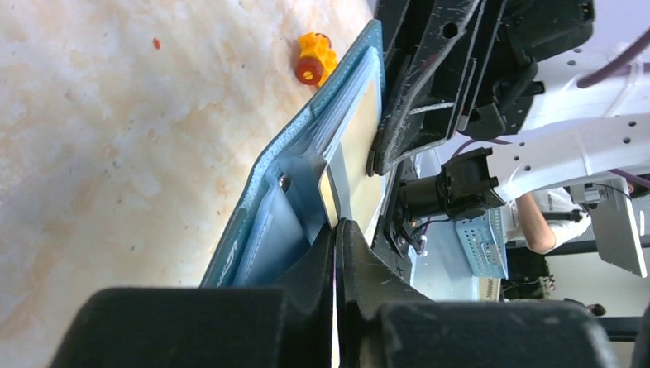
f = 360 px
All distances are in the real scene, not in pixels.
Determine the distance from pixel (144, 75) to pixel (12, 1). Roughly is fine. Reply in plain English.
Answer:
Approximately 6 cm.
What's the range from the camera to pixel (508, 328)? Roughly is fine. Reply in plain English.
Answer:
Pixel (508, 328) sits about 3 cm away.
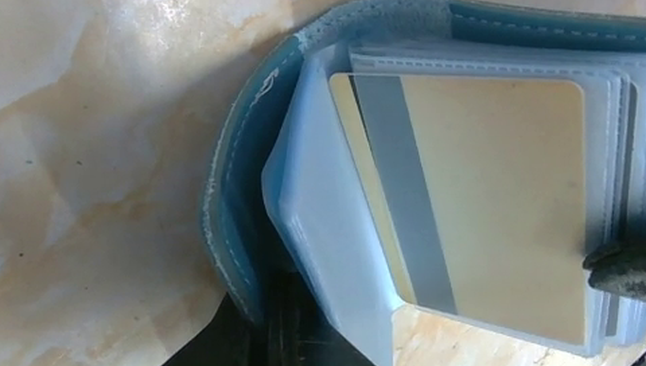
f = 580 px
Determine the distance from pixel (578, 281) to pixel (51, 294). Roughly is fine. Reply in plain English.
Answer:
Approximately 12 cm.
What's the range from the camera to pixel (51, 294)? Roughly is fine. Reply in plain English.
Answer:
Pixel (51, 294) sits about 12 cm away.
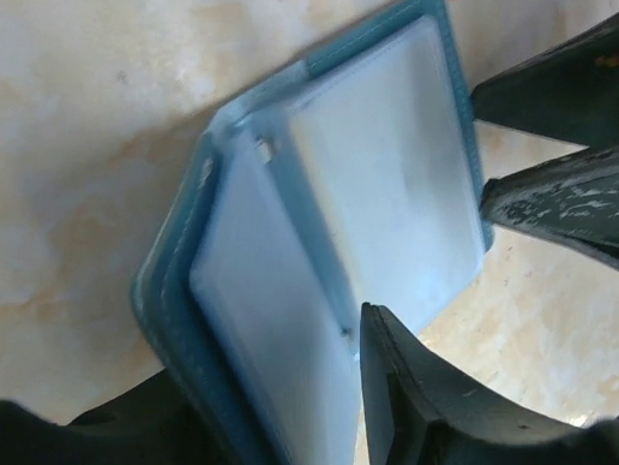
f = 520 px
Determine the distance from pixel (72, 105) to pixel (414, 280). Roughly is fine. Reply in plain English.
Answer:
Approximately 12 cm.
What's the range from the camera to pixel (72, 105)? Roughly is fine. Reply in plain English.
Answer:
Pixel (72, 105) sits about 11 cm away.
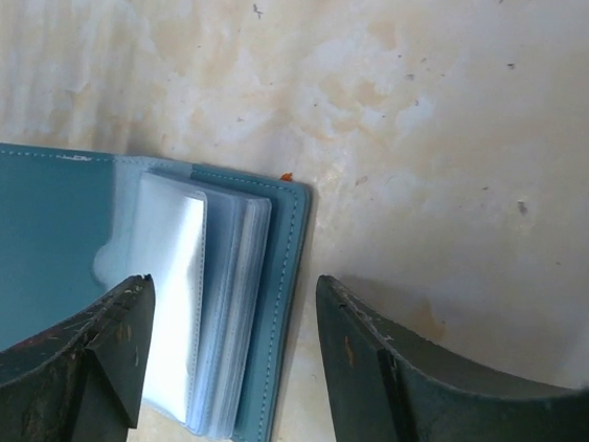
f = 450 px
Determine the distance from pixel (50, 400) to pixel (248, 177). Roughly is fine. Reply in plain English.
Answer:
Approximately 11 cm.
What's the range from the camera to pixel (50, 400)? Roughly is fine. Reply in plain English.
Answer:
Pixel (50, 400) sits about 7 cm away.
